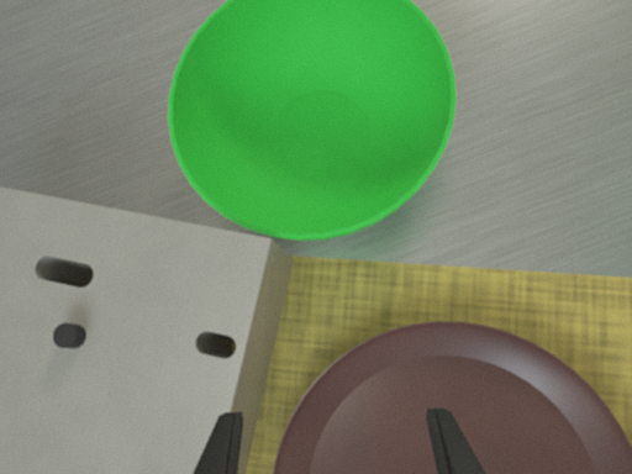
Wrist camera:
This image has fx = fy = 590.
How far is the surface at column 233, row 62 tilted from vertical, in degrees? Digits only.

32

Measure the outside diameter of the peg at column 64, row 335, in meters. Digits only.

0.014

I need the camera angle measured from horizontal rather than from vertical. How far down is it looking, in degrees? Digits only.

75

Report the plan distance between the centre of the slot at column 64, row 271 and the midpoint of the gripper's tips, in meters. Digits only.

0.191

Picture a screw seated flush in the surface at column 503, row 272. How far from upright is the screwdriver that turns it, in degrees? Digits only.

5

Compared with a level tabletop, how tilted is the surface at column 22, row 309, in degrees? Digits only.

0

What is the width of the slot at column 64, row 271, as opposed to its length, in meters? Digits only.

0.014

